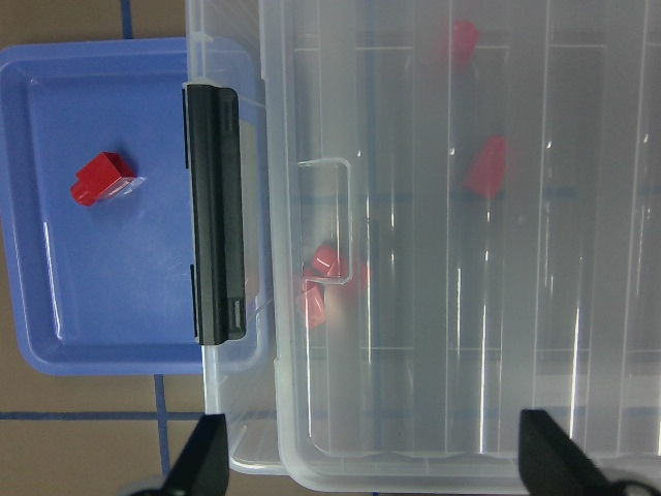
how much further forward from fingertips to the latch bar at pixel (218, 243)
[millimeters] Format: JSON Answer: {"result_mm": 163}
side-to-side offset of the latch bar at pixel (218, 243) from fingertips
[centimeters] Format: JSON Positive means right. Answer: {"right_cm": -9}
